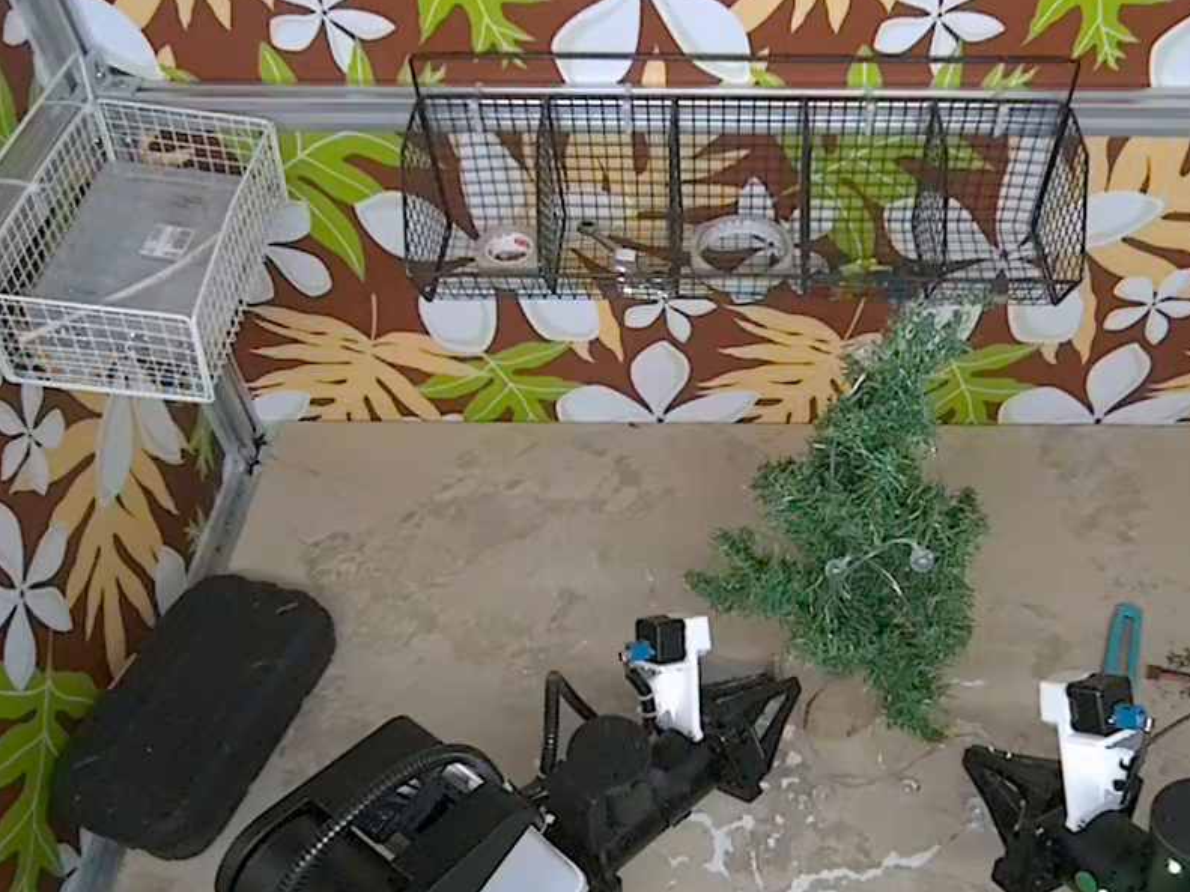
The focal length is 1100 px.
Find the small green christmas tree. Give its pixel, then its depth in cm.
(861, 566), 78.4 cm
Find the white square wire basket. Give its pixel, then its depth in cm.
(124, 244), 87.5 cm
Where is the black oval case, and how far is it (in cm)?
(175, 745), 91.1 cm
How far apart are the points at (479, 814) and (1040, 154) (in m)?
0.753
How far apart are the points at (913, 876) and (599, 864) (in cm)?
30.8
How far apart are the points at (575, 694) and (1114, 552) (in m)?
0.613
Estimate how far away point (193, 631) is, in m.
0.986
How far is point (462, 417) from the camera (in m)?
1.264
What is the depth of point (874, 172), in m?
0.983
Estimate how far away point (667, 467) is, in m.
1.214
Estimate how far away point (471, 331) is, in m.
1.174
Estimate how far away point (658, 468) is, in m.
1.216
